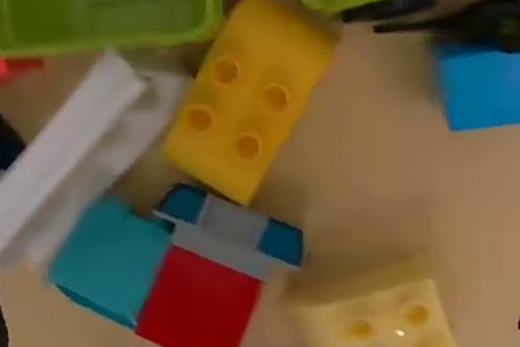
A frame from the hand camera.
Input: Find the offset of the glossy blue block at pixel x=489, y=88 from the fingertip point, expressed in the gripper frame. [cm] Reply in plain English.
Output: The arm brings its fingertips to the glossy blue block at pixel x=489, y=88 by translating the gripper 5.8cm right, 2.4cm up and 5.2cm forward.
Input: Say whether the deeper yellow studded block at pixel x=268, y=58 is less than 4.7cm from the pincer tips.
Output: no
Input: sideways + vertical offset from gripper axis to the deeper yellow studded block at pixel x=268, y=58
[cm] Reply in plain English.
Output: To line the gripper up with the deeper yellow studded block at pixel x=268, y=58 in its own frame, it should move 0.3cm right and 2.3cm up.
